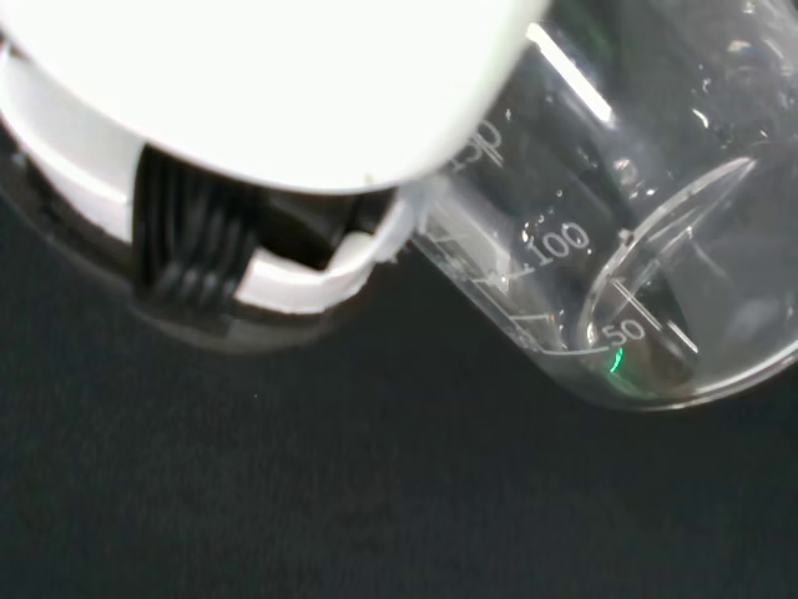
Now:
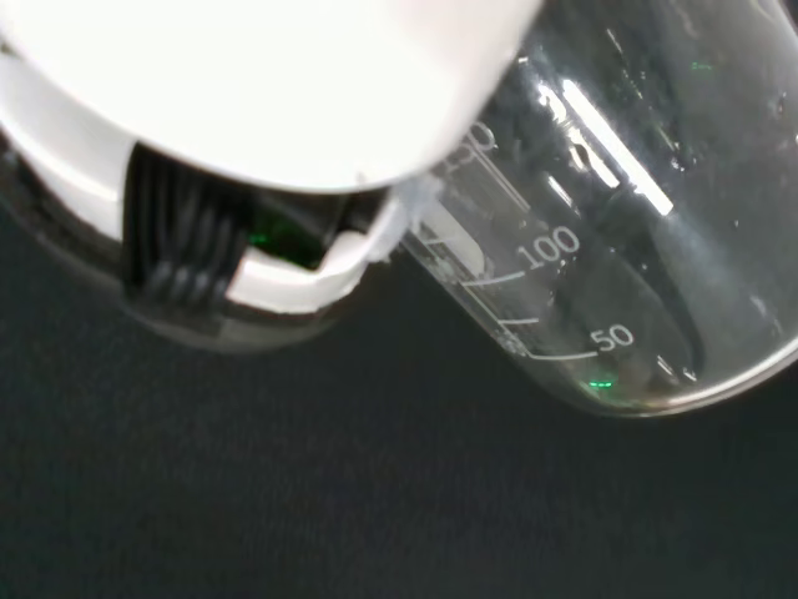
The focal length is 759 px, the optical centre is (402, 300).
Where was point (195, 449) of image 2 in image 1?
[221, 473]
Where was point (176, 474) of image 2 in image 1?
[201, 500]
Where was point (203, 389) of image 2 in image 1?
[230, 409]
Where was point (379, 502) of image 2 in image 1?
[422, 541]
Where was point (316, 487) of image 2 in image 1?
[351, 520]
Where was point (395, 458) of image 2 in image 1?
[440, 493]
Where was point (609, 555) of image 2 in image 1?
out of view
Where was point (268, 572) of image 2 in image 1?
out of view
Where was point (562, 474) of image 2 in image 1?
[635, 520]
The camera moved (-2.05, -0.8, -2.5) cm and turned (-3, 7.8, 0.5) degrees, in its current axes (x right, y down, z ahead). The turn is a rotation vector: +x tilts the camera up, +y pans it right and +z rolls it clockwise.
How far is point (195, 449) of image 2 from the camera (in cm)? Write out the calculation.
Same point in image 1: (221, 473)
Lens distortion: small
Without the rotation = (221, 473) rotated by (3, -7.8, -0.5) degrees = (111, 440)
Parallax in x = 111 − 195 = -84 px
Pixels from centre = 111 − 402 = -291 px
Depth = (focal length × move right − pixels from centre × move ahead) ÷ parallax = (759 × (-2.05) − (-291) × (-2.5)) ÷ (-84) = (-1555.95 − 727.5) ÷ (-84) = -2283.45 ÷ (-84) = 27.2 cm
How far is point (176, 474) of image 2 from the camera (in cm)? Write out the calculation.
Same point in image 1: (201, 500)
Lens distortion: small
Without the rotation = (201, 500) rotated by (3, -7.8, -0.5) degrees = (91, 469)
Parallax in x = 91 − 176 = -85 px
Pixels from centre = 91 − 402 = -311 px
Depth = (focal length × move right − pixels from centre × move ahead) ÷ parallax = (759 × (-2.05) − (-311) × (-2.5)) ÷ (-85) = (-1555.95 − 777.5) ÷ (-85) = -2333.45 ÷ (-85) = 27.5 cm
